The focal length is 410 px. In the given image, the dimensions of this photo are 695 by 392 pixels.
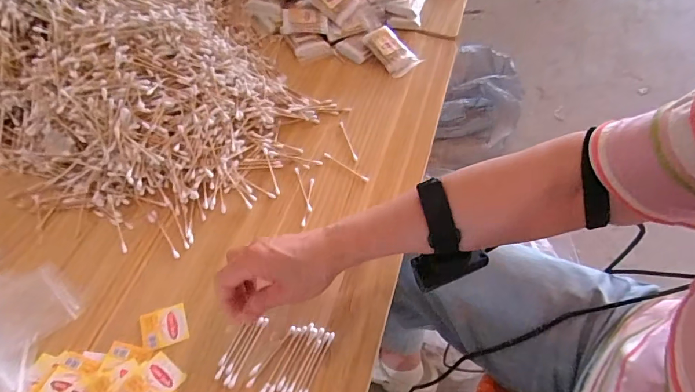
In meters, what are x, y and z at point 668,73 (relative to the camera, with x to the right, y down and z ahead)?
(1.269, -0.483, 1.586)

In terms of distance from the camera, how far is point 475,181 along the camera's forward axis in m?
0.35

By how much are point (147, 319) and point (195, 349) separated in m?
0.06

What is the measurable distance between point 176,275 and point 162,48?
306 mm

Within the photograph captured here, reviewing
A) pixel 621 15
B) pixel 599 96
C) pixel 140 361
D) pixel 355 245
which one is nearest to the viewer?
pixel 355 245

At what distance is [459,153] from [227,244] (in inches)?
37.57

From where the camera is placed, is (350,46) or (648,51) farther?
(648,51)

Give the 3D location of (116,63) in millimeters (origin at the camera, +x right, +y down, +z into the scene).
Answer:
(-289, -166, 522)

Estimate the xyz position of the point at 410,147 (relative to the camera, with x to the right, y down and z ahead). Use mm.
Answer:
(98, -75, 626)

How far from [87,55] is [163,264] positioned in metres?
0.28

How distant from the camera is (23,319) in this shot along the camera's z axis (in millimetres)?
431

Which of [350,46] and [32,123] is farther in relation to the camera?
[350,46]

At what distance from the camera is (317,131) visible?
624 mm

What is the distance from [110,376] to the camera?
404 mm

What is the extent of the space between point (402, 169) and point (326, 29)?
31.9 cm

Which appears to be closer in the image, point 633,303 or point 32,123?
point 633,303

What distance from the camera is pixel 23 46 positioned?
0.56 metres

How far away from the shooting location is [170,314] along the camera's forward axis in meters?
0.45

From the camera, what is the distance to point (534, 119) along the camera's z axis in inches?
59.45

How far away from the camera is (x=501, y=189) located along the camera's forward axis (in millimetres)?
348

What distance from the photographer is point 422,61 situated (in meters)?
0.73

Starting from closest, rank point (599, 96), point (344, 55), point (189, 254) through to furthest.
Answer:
point (189, 254) → point (344, 55) → point (599, 96)

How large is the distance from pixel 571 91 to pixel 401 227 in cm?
151.4
